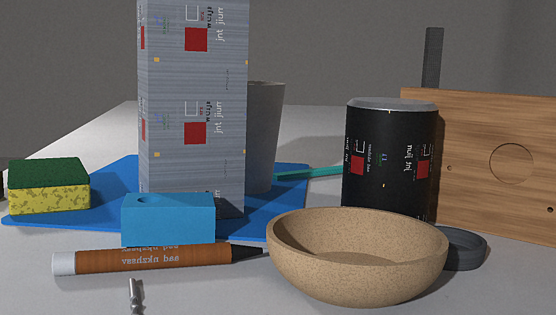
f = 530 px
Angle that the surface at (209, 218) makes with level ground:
90 degrees
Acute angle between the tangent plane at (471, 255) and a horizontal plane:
88 degrees
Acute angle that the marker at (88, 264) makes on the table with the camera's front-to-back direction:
74 degrees
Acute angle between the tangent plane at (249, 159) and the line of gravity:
6 degrees
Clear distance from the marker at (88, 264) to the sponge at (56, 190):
12 cm
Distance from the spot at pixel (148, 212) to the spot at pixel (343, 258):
14 cm
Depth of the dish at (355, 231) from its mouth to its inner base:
3 cm
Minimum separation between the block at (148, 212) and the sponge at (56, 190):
6 cm
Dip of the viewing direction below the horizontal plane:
11 degrees
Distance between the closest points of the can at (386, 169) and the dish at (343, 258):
3 cm
